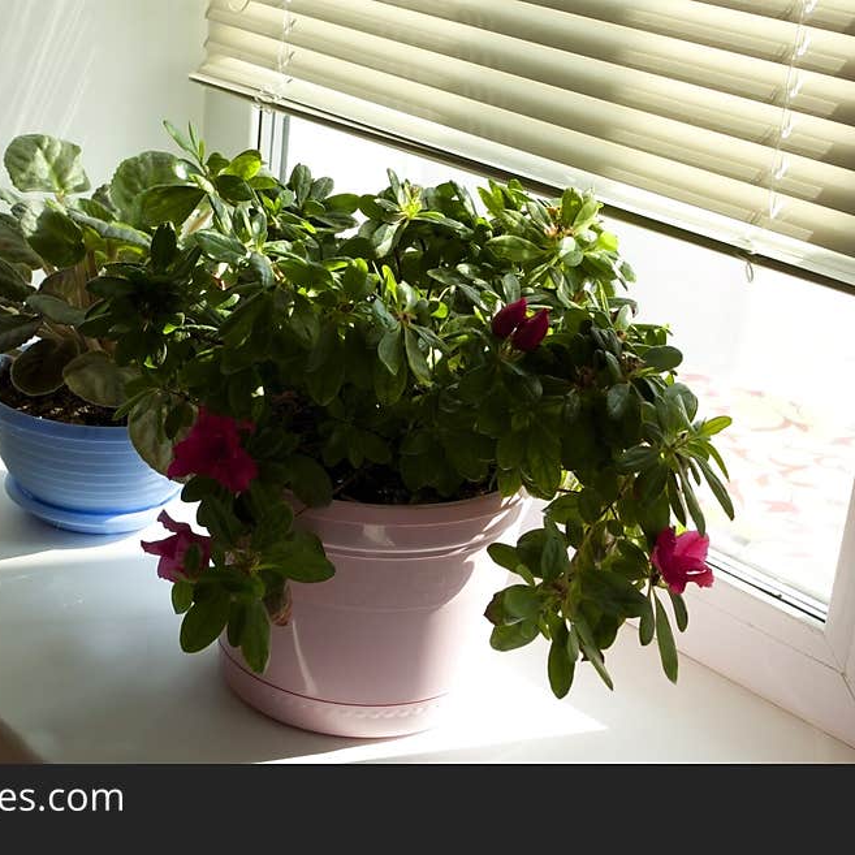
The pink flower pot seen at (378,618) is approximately 0.20 meters in width.
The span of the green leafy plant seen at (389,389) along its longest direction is 0.46 meters.
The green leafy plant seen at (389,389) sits 1.33 meters from the camera.
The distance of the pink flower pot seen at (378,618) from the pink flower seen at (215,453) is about 0.17 meters.
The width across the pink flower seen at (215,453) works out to 0.05 meters.
